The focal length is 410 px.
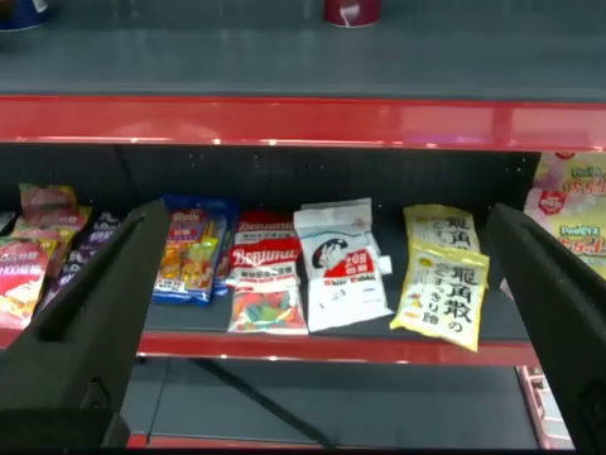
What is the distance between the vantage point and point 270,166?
763 mm

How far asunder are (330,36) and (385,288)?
0.410m

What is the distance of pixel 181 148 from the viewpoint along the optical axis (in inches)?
29.28

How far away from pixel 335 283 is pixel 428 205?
276 millimetres

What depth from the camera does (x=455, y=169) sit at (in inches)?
29.65

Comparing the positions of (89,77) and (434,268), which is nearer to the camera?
(89,77)

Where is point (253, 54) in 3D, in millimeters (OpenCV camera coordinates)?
(-49, -167, 404)

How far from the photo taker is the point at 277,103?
1.143ft

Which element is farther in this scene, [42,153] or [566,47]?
[42,153]

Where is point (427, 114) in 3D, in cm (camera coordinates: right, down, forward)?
(10.3, -9.4, 34.8)

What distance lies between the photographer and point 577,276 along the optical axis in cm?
9.4

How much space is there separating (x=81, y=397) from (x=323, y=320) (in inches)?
23.18

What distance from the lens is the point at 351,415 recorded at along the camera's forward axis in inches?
36.52

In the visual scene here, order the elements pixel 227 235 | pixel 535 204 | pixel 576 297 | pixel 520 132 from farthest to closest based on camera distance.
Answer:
pixel 227 235 → pixel 535 204 → pixel 520 132 → pixel 576 297

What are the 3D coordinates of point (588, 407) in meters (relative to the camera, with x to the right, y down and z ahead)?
(0.057, 0.036, 0.082)

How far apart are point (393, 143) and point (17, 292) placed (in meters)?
0.657

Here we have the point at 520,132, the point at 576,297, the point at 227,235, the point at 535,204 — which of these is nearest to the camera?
the point at 576,297

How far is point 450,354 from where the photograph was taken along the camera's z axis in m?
0.640

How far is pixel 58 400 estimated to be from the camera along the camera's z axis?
65 mm

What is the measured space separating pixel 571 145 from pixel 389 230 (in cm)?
44.3

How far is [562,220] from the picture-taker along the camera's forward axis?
1.947 feet

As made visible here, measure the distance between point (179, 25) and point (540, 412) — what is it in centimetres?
102.6

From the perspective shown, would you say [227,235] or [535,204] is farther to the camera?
[227,235]
